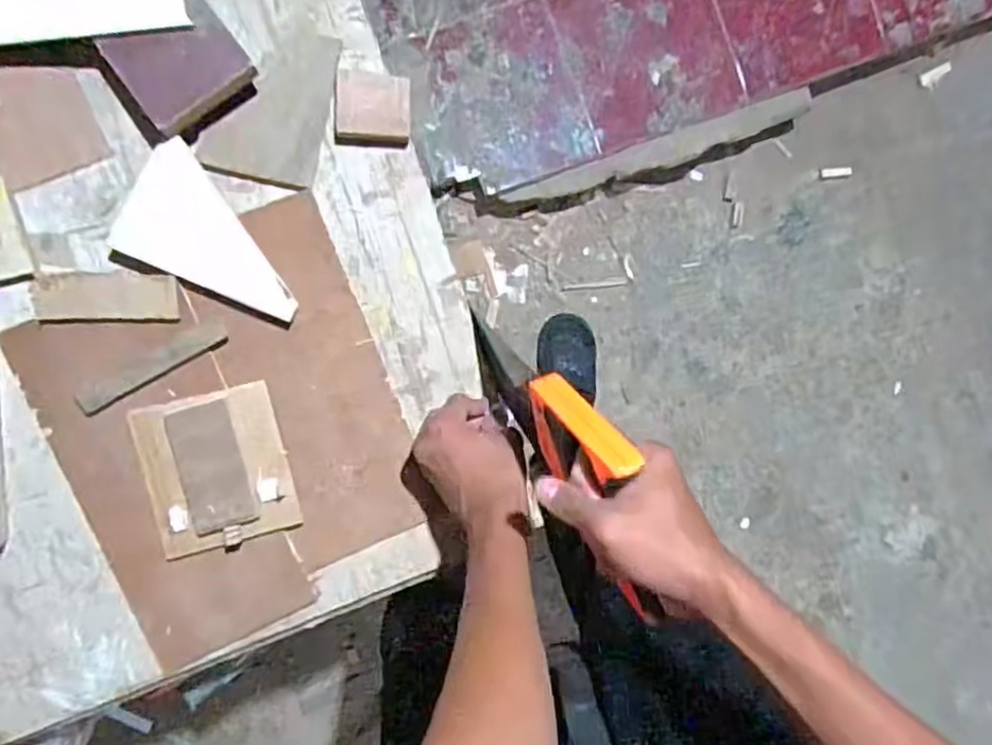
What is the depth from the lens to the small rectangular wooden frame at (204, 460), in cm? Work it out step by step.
Edges: (196, 395), (237, 546)
Actual size parallel to the image plane ≈ 13.1 cm
Size in pixels = √((237 − 196)² + (546 − 395)²) = 156 px
Focal length ≈ 690 px
Distance = focal length × actual size / size in pixels = 690 × 13.1 / 156 = 57.9 cm
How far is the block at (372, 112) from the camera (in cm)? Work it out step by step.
Edges: (372, 71), (372, 146)
Actual size parallel to the image plane ≈ 6.4 cm
Size in pixels = 146 − 71 = 75 px
Distance = focal length × actual size / size in pixels = 690 × 6.4 / 75 = 58.9 cm
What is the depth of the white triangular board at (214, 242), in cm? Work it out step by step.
Edges: (110, 228), (298, 307)
Actual size parallel to the image plane ≈ 16.7 cm
Size in pixels = √((298 − 110)² + (307 − 228)²) = 204 px
Distance = focal length × actual size / size in pixels = 690 × 16.7 / 204 = 56.5 cm
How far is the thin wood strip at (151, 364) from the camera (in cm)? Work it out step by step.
Edges: (77, 406), (224, 326)
Actual size parallel to the image plane ≈ 13.9 cm
Size in pixels = √((224 − 77)² + (406 − 326)²) = 167 px
Distance = focal length × actual size / size in pixels = 690 × 13.9 / 167 = 57.4 cm
